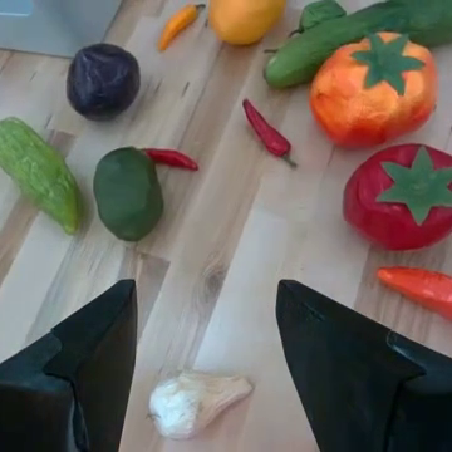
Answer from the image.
Which one is physically more compact, the orange tomato near x=364, y=113 or the small garlic bulb? Return JSON.

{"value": "small garlic bulb"}

To put the red tomato near x=382, y=219 where the red chili pepper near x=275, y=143 is, should it go right or left in the photo? Return JSON.

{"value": "left"}

To get the red chili pepper over to the small garlic bulb, would it have to go right or left in the image? Return JSON.

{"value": "left"}

Holding the camera still, in which sideways direction must the orange tomato near x=364, y=113 be moved to be centred in the image? Return JSON.

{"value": "left"}

Using the red tomato near x=382, y=219 as the origin, is the red chili pepper up or down along the image's vertical axis? Return JSON.

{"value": "up"}

